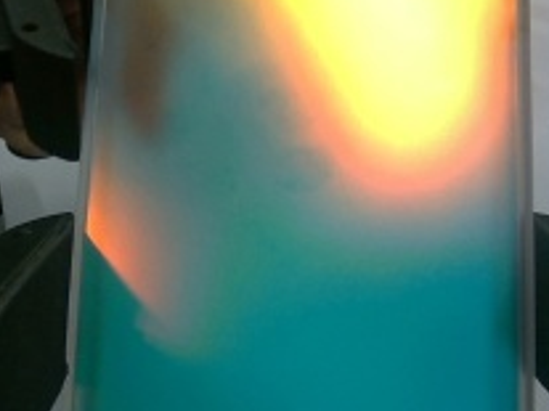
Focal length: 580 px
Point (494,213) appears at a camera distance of 0.080 metres.
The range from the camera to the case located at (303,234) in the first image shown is 0.080 metres.
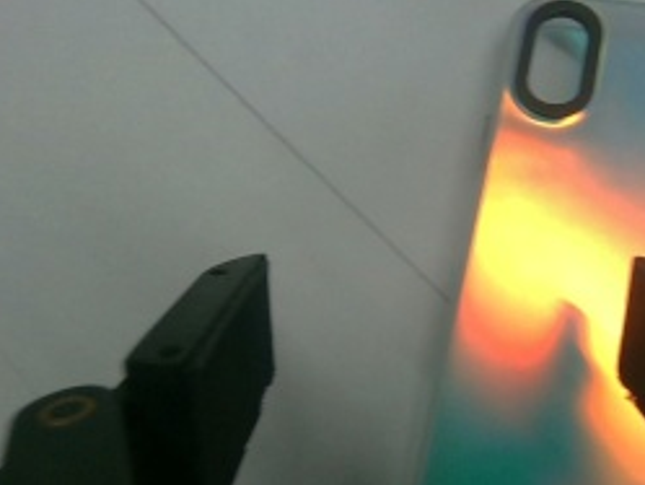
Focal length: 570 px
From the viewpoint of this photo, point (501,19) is 0.150 metres away.
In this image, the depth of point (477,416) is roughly 0.127 metres.
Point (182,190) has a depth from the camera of 0.157 metres.
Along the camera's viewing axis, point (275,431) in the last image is 0.138 metres out.
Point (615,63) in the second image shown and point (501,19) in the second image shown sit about 0.033 metres from each other.
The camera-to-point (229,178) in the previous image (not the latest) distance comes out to 0.082 metres.
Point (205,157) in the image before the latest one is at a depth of 0.082 metres.
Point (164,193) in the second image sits 0.158 metres from the camera.
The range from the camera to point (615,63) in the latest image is 0.140 metres.
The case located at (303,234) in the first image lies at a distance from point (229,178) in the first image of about 0.013 metres.
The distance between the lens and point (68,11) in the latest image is 0.178 metres.
